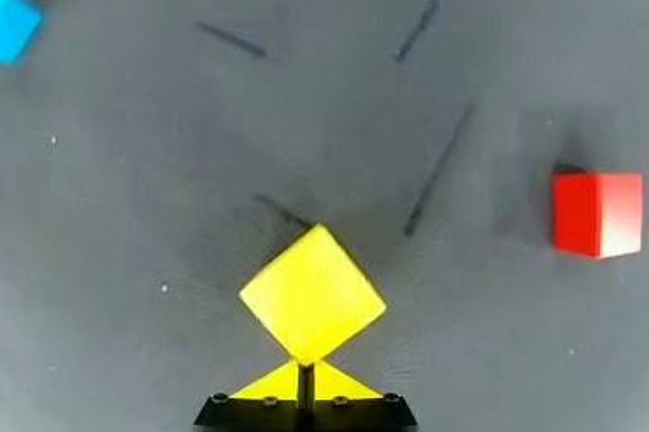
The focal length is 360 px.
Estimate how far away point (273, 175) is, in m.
0.12
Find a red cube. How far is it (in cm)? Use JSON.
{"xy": [597, 204], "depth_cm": 9.7}
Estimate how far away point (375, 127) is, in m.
0.12
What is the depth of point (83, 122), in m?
0.12
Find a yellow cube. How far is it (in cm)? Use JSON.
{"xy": [310, 297], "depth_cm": 9.9}
